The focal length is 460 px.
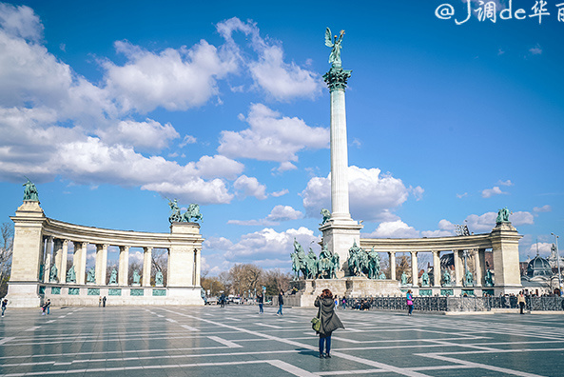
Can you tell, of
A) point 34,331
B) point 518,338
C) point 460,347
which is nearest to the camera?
point 460,347

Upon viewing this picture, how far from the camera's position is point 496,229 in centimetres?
7416

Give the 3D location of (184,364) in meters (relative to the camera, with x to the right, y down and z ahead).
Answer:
(-2.55, 4.57, 11.94)

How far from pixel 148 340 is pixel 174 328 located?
5655mm

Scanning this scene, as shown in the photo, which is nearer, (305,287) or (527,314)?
(527,314)

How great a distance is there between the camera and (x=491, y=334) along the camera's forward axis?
787 inches

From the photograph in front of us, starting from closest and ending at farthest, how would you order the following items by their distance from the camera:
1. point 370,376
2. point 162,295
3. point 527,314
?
point 370,376 < point 527,314 < point 162,295

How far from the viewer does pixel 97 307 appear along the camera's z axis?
198 feet

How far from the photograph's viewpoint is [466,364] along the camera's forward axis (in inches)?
466

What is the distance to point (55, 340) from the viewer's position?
59.3 ft

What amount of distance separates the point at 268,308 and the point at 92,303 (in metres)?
27.3

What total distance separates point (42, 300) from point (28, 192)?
43.8 ft

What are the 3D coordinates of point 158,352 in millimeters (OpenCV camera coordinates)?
(-3814, 5062, 14141)

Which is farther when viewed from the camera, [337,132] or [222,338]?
[337,132]

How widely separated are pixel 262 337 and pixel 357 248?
32.3m

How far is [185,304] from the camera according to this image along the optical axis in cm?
7244

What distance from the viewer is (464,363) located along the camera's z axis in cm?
1199

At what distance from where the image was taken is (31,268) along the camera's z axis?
2150 inches

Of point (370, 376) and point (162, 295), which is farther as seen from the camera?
point (162, 295)

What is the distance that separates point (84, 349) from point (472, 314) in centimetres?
3012

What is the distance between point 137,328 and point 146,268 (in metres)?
53.4

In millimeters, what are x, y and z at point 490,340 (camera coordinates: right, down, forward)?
(7915, 5771, 17659)

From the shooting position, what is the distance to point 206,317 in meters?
34.8
